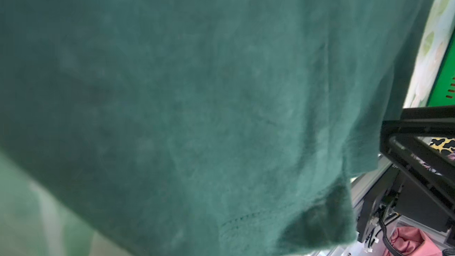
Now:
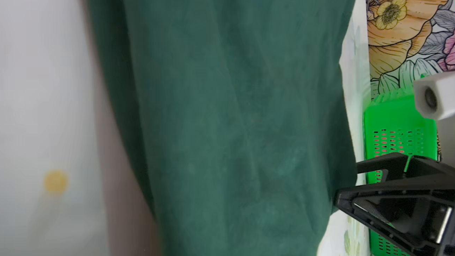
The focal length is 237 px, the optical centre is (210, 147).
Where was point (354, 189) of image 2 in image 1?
moved
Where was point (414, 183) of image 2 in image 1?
moved
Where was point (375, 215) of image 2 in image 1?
moved
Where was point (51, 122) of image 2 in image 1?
out of view
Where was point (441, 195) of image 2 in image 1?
moved
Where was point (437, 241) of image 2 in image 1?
moved
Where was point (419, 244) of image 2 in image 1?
moved
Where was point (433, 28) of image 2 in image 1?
out of view
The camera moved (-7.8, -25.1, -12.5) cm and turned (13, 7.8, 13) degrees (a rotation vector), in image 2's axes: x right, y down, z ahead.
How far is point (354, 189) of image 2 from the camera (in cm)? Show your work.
Same point in image 1: it moved, so can't triangulate
Depth by eye ~ 20.8 cm
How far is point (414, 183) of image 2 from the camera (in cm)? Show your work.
Same point in image 1: it moved, so can't triangulate
Depth by eye ~ 18.9 cm
